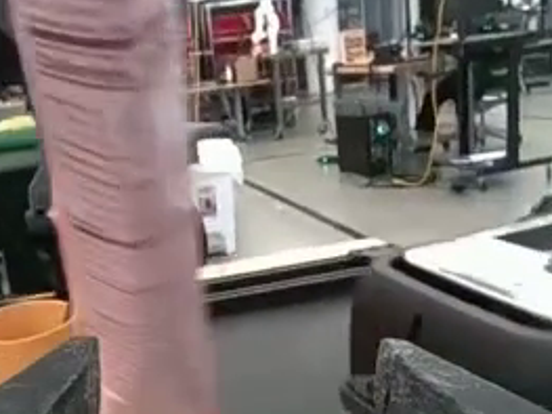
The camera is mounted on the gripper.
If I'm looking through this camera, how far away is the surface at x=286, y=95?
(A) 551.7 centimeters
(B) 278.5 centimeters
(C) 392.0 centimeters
A
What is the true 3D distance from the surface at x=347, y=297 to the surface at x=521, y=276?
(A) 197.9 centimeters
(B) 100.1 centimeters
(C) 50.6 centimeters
C
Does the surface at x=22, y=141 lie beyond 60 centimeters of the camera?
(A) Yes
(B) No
A
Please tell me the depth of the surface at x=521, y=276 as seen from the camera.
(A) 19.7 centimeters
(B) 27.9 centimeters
B
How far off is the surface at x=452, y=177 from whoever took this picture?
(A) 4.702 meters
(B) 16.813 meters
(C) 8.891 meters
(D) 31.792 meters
A
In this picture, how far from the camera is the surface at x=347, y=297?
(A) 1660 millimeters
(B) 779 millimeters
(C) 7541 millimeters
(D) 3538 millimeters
B
